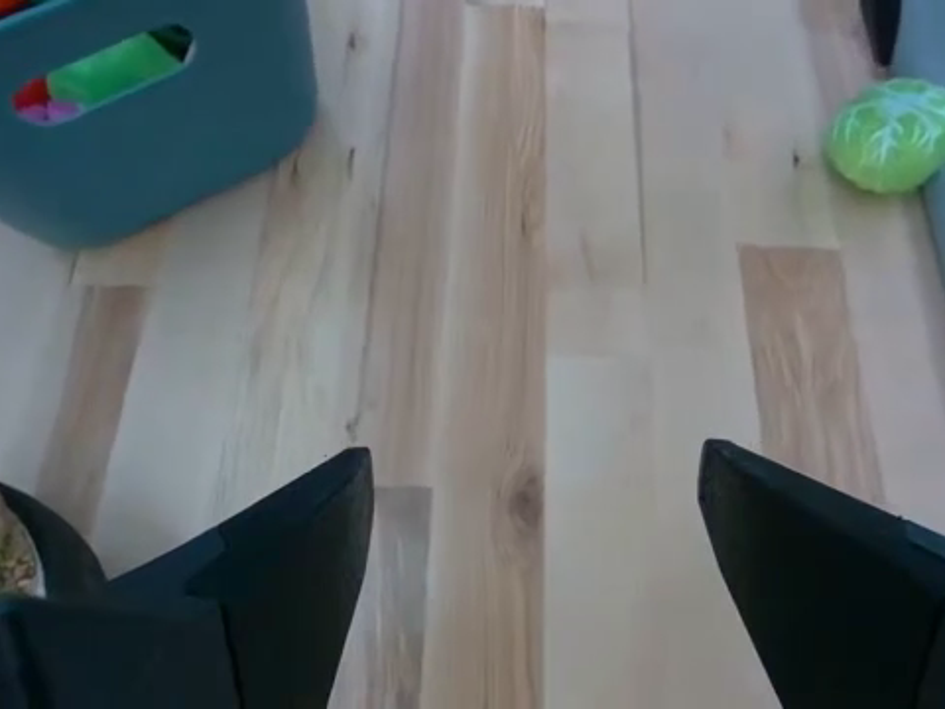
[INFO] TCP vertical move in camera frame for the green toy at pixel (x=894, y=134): up
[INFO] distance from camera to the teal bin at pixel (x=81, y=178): 24.5cm
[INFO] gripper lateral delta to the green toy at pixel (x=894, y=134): right 16.6cm
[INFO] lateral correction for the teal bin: left 16.3cm
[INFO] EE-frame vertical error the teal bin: up 3.9cm
